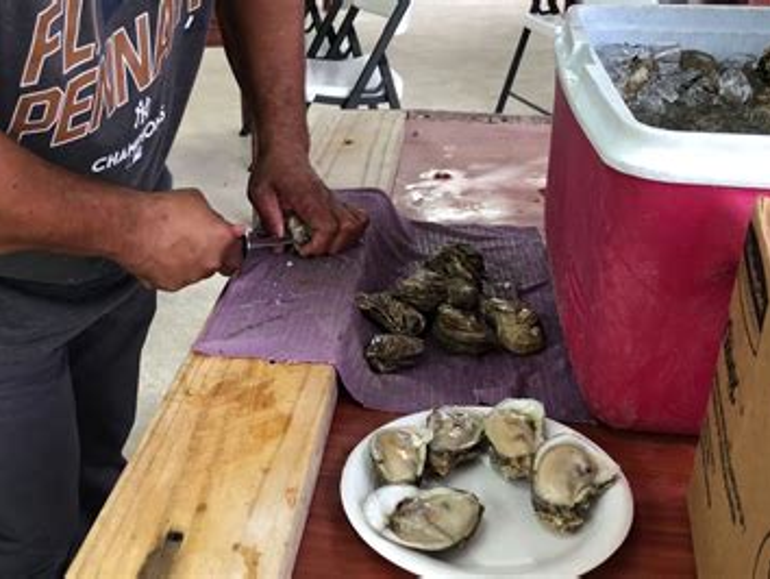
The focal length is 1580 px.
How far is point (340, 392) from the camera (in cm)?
156.4
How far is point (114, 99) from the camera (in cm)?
162.8
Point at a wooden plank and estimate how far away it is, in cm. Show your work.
Position in the image: (355, 146)
Endpoints: (312, 138), (399, 155)
Size in pixels = sqrt((399 - 312)**2 + (155 - 138)**2) = 89 px
Real size ~ 12.0 cm
Distance = focal length * real size / size in pixels = 1580 * 12.0 / 89 = 213.0 cm
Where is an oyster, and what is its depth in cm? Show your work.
Position in the image: (423, 516)
Endpoints: (364, 512), (479, 519)
Size in pixels = sqrt((479 - 364)**2 + (519 - 512)**2) = 115 px
Real size ~ 10.0 cm
Distance = focal length * real size / size in pixels = 1580 * 10.0 / 115 = 137.4 cm
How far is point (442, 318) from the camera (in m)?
1.637
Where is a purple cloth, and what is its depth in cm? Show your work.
Position in the image: (342, 334)
Endpoints: (220, 299), (560, 338)
Size in pixels = sqrt((560 - 220)**2 + (338 - 299)**2) = 342 px
Real size ~ 35.4 cm
Distance = focal length * real size / size in pixels = 1580 * 35.4 / 342 = 163.5 cm
